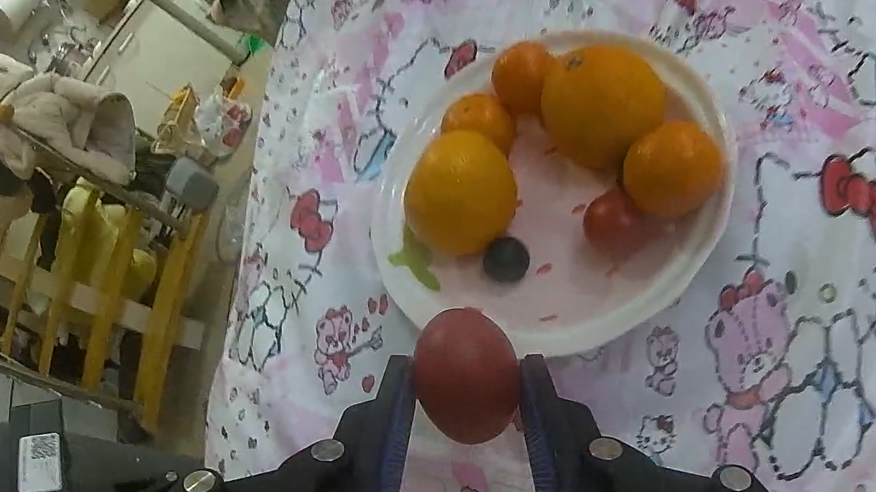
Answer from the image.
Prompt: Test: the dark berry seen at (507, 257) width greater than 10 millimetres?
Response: Yes

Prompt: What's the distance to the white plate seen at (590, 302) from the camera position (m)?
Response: It's roughly 0.189 metres from the lens.

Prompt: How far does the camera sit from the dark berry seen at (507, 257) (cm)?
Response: Looks like 21.3 centimetres.

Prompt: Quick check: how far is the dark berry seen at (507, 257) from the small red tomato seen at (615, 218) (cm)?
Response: It comes to 5.7 centimetres.

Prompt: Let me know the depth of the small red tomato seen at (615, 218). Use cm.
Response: Close to 18.0 centimetres.

